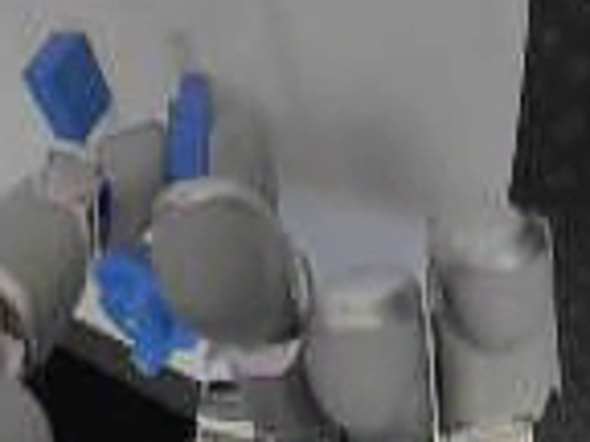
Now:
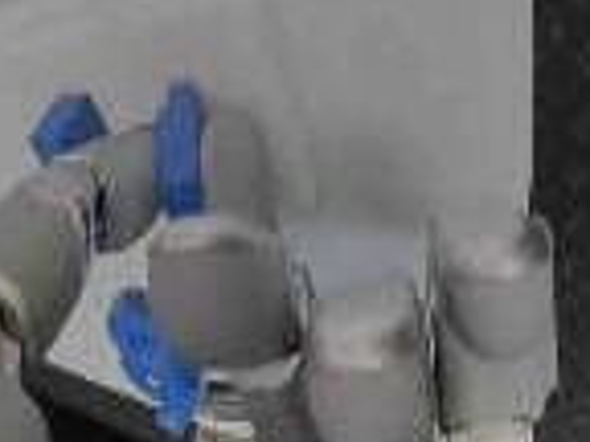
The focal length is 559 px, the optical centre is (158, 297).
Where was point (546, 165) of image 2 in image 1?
[529, 165]
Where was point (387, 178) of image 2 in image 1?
[371, 152]
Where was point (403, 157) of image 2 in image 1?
[388, 134]
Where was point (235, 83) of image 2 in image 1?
[234, 46]
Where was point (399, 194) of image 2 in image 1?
[381, 170]
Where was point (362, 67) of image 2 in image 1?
[355, 41]
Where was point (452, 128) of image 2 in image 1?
[438, 114]
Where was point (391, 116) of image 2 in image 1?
[379, 93]
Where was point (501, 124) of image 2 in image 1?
[487, 117]
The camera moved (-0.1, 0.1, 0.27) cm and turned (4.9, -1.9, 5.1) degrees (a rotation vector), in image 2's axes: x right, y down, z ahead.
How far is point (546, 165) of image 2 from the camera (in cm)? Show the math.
Match in image 1: (529, 165)
Lens distortion: too large to triangulate
Depth by eye ≈ 10.2 cm
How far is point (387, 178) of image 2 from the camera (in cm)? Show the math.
Match in image 1: (371, 152)
Lens distortion: too large to triangulate
Depth by eye ≈ 12.2 cm
